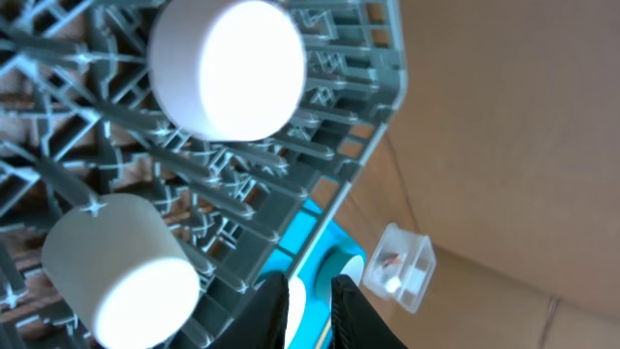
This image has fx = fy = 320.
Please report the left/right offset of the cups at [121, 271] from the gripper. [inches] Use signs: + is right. -4.0
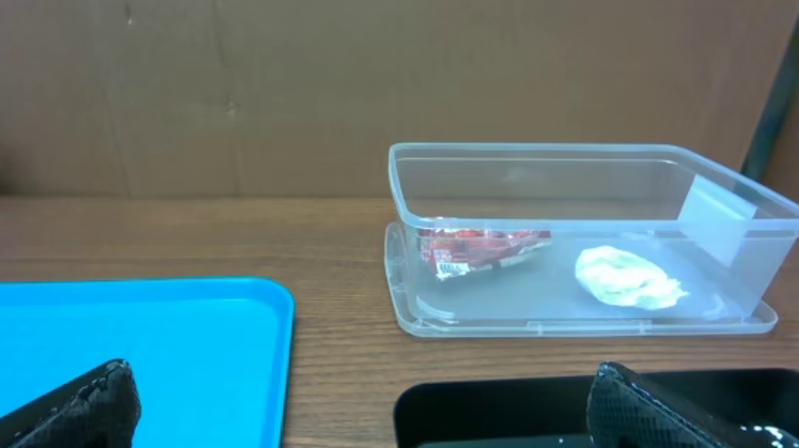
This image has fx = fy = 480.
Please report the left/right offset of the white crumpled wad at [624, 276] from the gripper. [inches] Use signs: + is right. 8.1
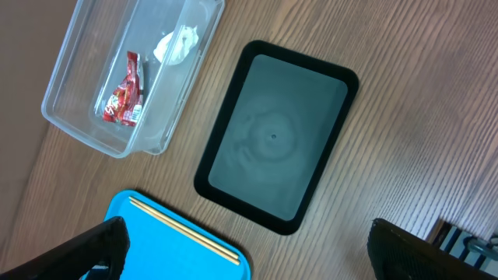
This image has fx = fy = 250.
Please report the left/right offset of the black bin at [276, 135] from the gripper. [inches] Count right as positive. 1.9
